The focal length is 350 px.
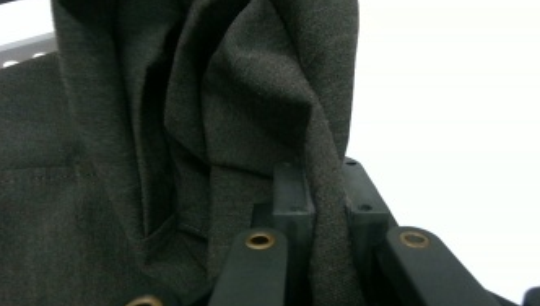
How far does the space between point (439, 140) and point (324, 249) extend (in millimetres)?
173

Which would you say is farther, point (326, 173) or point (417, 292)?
point (326, 173)

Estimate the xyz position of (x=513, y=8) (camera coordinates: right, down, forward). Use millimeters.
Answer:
(182, -108, 255)

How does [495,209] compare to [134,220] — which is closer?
[134,220]

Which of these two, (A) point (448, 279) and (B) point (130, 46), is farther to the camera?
(B) point (130, 46)

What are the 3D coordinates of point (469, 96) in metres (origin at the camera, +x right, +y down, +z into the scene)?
(0.134, -0.038, 0.230)

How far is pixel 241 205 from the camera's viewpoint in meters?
0.11

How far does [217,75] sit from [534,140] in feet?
0.71

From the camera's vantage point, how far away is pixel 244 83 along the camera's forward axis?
3.79 inches

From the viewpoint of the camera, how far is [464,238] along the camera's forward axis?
0.20 metres

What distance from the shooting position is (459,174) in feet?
0.69

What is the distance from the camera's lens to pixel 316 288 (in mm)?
76

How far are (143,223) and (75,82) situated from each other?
0.154 feet

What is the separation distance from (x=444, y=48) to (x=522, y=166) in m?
0.10

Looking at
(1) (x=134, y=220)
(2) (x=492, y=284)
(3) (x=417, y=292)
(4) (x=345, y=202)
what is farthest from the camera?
(2) (x=492, y=284)

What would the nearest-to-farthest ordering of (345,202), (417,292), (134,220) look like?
1. (417,292)
2. (345,202)
3. (134,220)

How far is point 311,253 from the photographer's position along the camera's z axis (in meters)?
0.08

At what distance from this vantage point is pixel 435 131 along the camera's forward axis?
0.724 feet

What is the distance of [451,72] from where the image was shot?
0.773ft

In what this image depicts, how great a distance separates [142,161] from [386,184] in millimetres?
146

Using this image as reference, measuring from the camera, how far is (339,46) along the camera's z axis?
0.296 ft

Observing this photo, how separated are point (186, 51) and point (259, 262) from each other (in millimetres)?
75

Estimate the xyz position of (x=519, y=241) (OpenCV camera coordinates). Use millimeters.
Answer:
(146, 52, 197)
